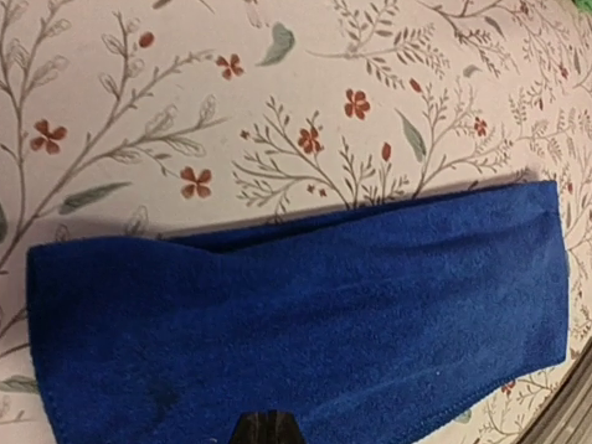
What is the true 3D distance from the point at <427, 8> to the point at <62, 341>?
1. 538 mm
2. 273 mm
2
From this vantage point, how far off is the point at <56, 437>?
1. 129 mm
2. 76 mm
1
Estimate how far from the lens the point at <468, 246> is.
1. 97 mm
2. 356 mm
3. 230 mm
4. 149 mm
3
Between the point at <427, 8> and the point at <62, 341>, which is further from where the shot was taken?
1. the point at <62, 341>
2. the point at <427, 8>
2
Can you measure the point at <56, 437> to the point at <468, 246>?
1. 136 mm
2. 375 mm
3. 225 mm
3
